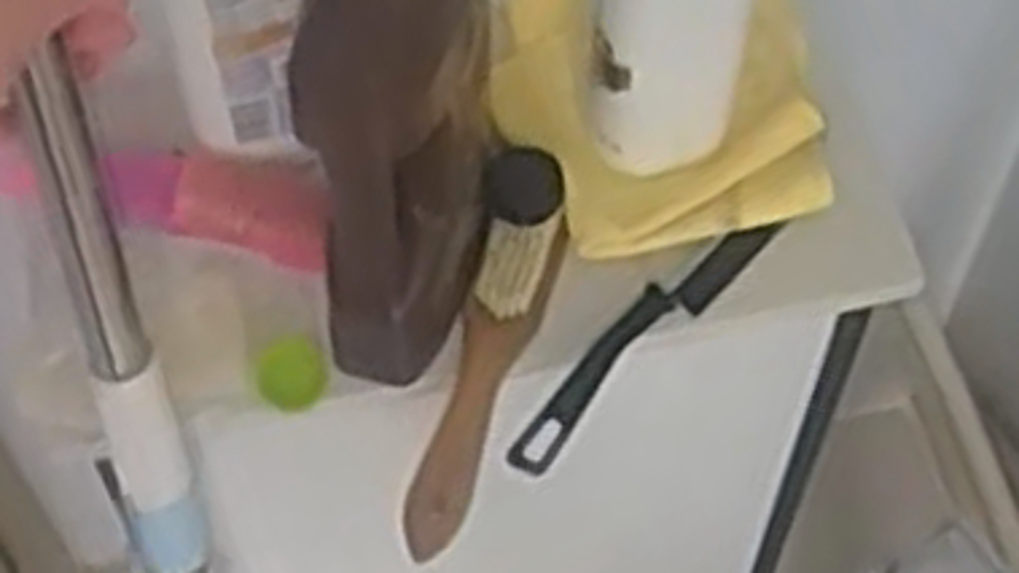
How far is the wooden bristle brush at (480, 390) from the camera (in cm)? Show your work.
Opposite edges: (555, 224), (425, 564)
Actual size across the view: about 15.9 cm
Size in the image = sqrt((555 - 425)^2 + (564 - 224)^2) = 364 px
Focal length: about 1860 px
Depth = focal length * actual size / size in the image = 1860 * 15.9 / 364 = 81.2 cm
